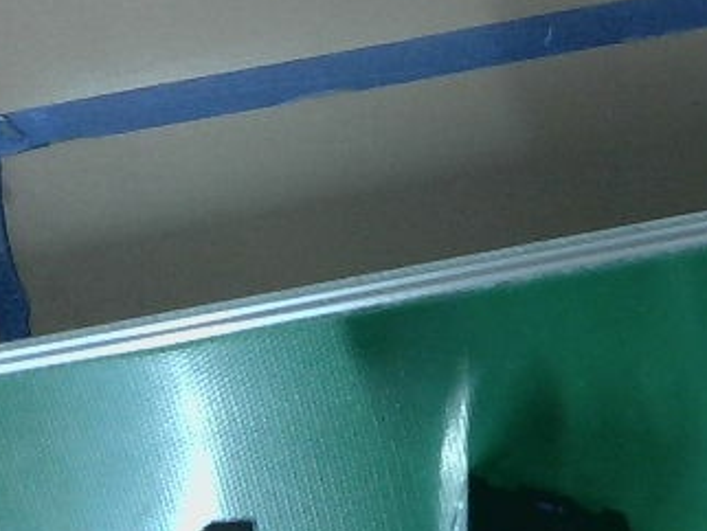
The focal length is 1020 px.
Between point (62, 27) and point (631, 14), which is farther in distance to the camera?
point (62, 27)

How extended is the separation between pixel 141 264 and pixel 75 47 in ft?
0.185

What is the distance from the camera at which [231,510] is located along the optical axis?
0.199m

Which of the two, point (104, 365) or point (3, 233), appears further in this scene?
point (3, 233)

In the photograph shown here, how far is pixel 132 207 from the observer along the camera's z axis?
0.262 metres

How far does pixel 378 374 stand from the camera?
189mm

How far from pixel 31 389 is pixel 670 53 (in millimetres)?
157

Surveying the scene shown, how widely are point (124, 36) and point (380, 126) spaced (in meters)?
0.067

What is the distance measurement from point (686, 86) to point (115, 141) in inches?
5.55

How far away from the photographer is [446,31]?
242 millimetres

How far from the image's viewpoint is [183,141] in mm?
257

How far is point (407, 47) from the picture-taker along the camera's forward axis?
244 mm

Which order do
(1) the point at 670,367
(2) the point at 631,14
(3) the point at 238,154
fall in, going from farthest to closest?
(3) the point at 238,154, (2) the point at 631,14, (1) the point at 670,367

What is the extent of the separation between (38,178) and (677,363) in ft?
0.542

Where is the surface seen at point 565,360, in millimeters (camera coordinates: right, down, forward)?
(38, 17, 184)

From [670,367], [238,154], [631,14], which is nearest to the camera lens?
[670,367]

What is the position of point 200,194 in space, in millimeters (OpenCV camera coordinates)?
(-38, -18, 259)

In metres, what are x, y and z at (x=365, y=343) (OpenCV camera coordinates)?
(0.002, 0.014, 0.188)

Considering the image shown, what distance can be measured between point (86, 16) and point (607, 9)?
12.7 cm

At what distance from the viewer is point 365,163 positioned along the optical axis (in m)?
0.251

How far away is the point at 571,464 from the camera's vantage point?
187 mm

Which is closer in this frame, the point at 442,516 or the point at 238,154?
the point at 442,516

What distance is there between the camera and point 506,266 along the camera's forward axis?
0.601 ft
